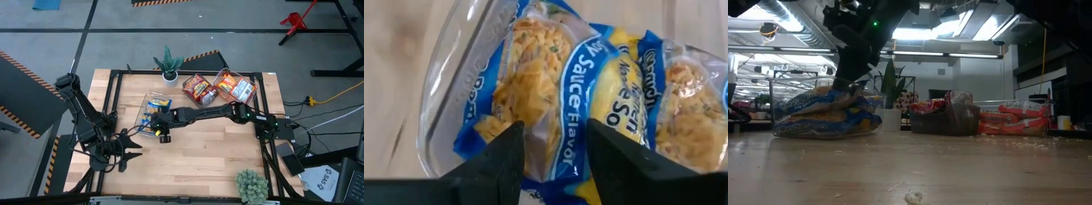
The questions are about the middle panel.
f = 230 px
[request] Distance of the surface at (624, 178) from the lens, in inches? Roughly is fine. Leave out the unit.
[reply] 3
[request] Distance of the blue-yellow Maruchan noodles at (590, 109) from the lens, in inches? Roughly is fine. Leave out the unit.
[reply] 4
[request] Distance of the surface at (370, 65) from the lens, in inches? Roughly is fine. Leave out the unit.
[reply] 6
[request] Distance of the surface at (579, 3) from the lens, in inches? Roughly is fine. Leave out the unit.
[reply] 9
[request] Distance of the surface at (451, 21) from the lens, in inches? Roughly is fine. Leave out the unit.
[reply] 7
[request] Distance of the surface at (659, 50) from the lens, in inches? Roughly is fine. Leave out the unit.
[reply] 6
